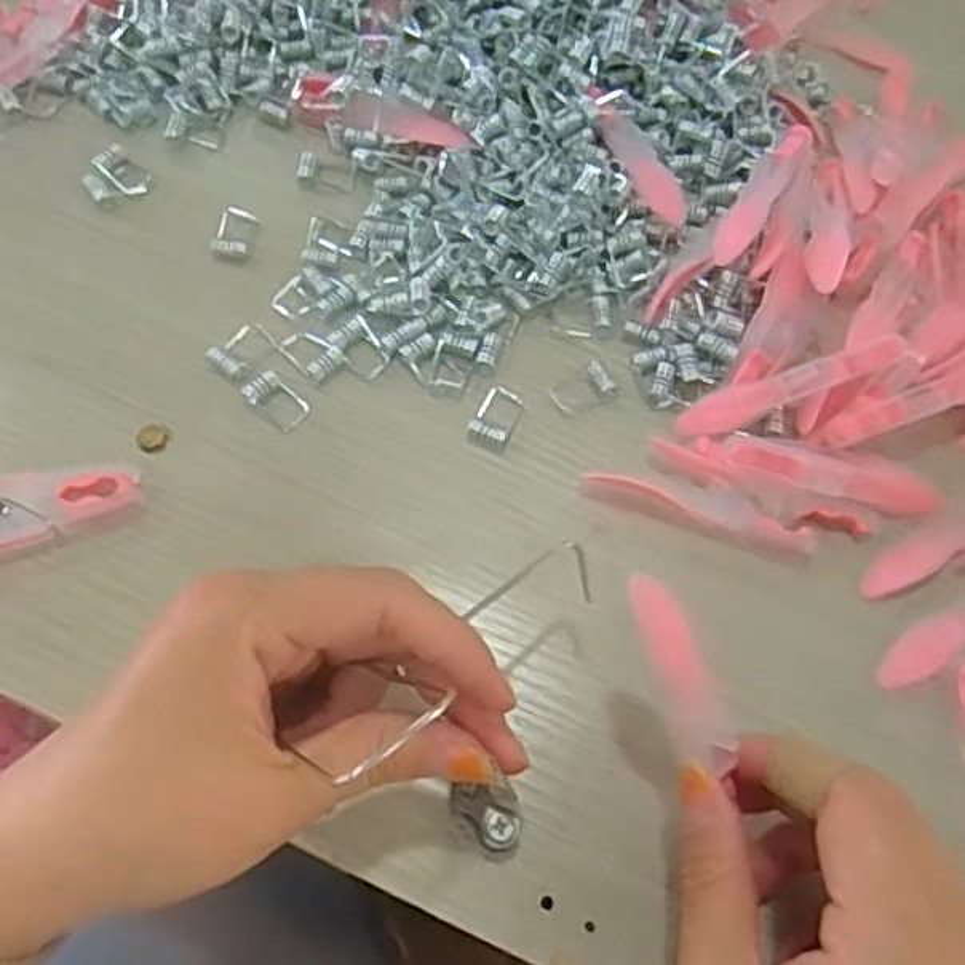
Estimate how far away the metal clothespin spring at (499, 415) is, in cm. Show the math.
Endpoints: (511, 391), (481, 447)
Real size: about 2.3 cm
Apparent size = sqrt((511 - 481)^2 + (447 - 391)^2) = 64 px
Focal length: about 920 px
Depth = focal length * real size / apparent size = 920 * 2.3 / 64 = 33.1 cm
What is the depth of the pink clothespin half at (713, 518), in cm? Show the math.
Endpoints: (582, 477), (814, 537)
Real size: about 8.1 cm
Apparent size = sqrt((814 - 582)^2 + (537 - 477)^2) = 240 px
Depth = focal length * real size / apparent size = 920 * 8.1 / 240 = 31.1 cm
